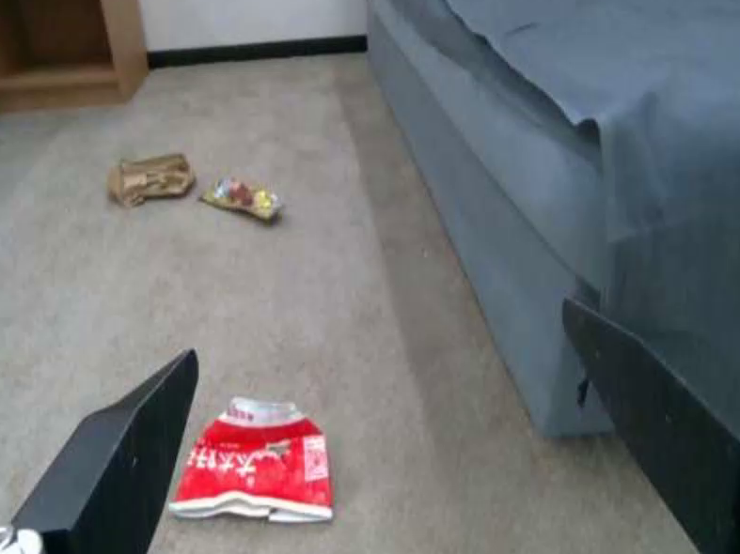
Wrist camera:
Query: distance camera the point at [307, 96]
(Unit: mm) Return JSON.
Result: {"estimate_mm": 1392}
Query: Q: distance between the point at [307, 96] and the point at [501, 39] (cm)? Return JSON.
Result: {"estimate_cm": 96.1}
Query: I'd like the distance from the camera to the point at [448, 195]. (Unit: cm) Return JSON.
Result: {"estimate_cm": 79.6}
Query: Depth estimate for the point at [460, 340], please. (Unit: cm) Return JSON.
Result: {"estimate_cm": 65.9}
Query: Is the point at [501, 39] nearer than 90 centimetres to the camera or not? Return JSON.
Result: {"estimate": true}
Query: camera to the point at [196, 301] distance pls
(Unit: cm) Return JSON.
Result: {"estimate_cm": 71.2}
